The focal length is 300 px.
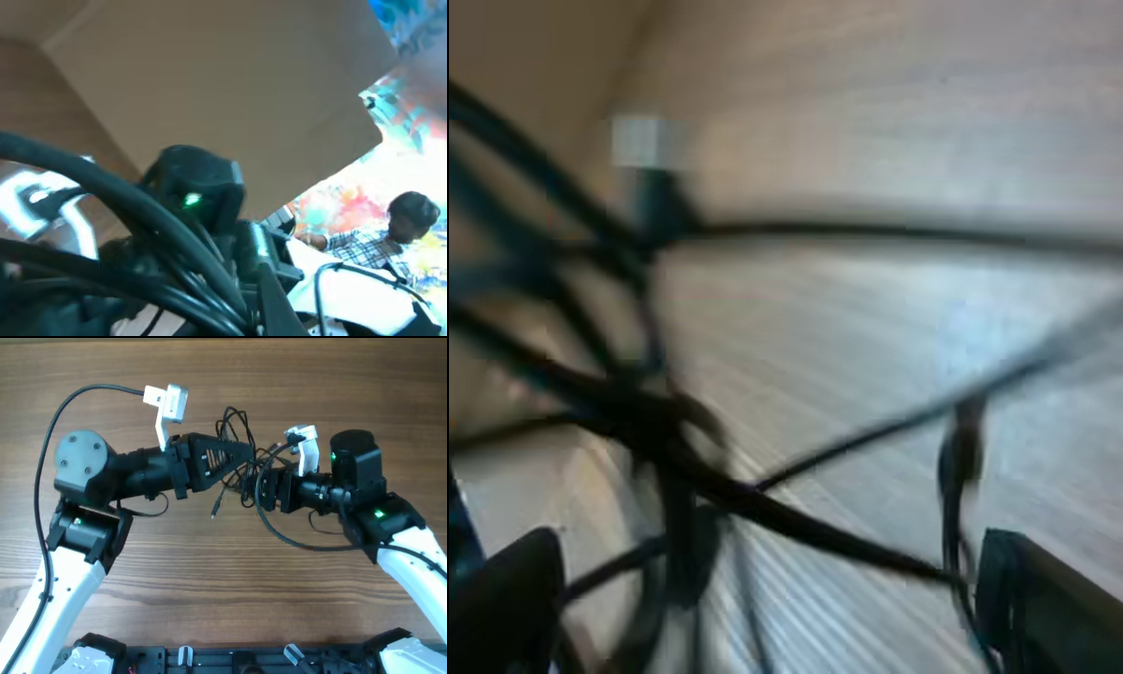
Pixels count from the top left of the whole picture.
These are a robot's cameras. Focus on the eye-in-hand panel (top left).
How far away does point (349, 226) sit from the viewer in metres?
2.36

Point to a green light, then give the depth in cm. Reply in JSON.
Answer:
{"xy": [191, 198], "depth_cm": 21.0}

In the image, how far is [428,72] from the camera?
2018mm

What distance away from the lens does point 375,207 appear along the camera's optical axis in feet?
7.58

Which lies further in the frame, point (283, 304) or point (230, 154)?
point (230, 154)

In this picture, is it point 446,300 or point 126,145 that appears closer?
point 126,145

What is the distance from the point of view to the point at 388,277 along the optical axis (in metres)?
0.34

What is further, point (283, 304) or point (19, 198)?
point (19, 198)

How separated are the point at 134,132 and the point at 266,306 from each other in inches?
35.06

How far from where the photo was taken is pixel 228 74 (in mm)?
829

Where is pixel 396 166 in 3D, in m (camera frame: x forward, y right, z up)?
(2.219, 1.340, 0.011)

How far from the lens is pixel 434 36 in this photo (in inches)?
76.94

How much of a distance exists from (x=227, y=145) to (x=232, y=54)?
9.85 inches

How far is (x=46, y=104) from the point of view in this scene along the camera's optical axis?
2.452ft

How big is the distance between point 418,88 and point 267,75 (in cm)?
181.6

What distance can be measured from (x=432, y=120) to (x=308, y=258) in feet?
7.71

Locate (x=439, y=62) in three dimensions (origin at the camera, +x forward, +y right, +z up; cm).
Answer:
(198.6, 152.0, 74.4)

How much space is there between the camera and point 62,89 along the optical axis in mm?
846
